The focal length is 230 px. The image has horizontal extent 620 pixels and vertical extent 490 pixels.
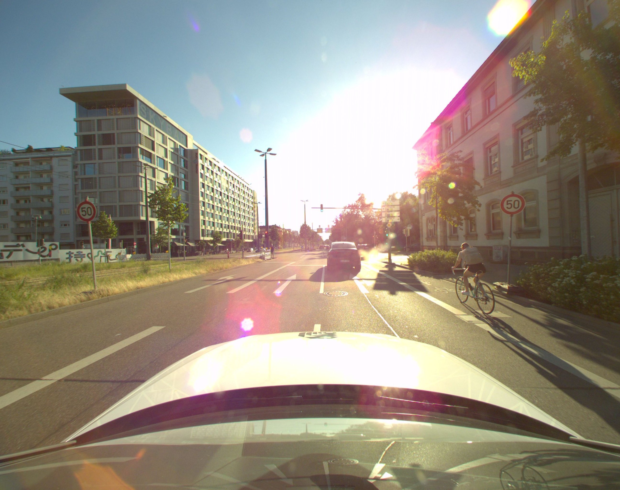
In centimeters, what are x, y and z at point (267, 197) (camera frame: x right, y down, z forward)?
(-542, -525, 2666)

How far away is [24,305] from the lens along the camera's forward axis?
536 cm

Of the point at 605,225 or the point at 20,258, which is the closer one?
the point at 605,225

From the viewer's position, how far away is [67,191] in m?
55.4

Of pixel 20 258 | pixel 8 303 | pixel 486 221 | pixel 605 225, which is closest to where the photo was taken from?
pixel 8 303

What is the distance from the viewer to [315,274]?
1201 cm

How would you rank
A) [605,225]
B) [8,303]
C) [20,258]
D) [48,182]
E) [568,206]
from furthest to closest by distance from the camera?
[48,182] → [20,258] → [568,206] → [605,225] → [8,303]

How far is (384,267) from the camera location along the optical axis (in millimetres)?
15101

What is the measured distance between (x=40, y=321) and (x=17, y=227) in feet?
280

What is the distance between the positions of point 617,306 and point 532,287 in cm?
176

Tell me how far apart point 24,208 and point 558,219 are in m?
92.9

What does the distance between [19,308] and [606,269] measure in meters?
13.3

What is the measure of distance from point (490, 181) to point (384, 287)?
12.2 meters

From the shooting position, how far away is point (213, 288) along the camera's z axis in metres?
8.46

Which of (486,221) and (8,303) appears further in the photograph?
(486,221)

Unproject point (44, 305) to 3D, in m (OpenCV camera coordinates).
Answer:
(-6.51, 1.48, 5.60)

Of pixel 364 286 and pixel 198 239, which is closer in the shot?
pixel 364 286

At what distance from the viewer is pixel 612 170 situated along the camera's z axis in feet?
29.0

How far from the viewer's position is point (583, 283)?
4.91m

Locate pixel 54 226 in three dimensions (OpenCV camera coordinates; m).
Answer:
(-62.28, -4.03, 55.56)

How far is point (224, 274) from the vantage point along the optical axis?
1272cm

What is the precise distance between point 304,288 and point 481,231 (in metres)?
14.3

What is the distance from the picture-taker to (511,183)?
1305 centimetres
